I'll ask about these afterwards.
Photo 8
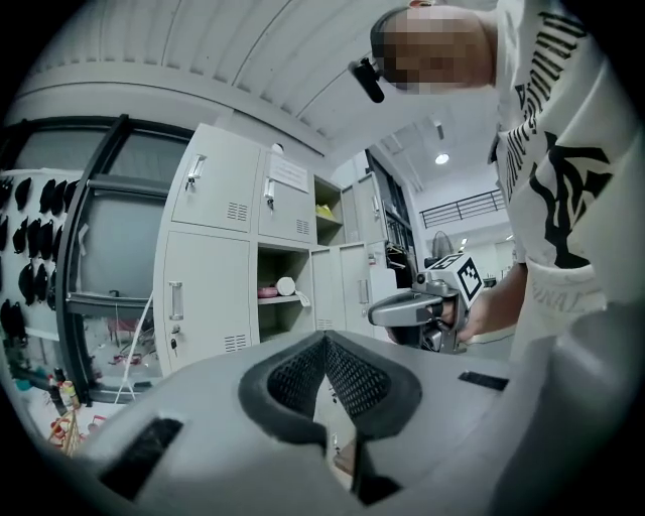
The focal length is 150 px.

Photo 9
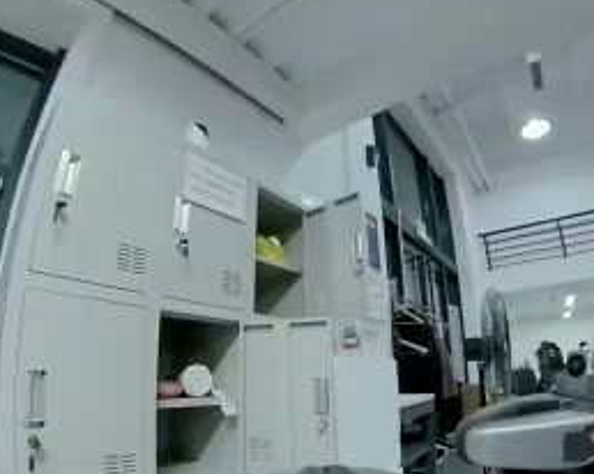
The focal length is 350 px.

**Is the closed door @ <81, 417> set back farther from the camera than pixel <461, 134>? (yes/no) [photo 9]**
No

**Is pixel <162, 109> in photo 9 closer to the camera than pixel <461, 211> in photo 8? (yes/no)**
Yes

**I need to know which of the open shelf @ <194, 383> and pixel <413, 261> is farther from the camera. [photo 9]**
pixel <413, 261>

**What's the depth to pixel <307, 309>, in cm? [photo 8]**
70.3

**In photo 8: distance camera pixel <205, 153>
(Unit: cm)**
41.9

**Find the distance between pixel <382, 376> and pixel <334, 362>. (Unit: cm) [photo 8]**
4.1

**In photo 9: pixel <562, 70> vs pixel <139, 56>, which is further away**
pixel <562, 70>

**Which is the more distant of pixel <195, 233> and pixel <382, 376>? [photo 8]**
pixel <195, 233>

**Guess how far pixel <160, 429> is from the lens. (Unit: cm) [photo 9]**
102.7

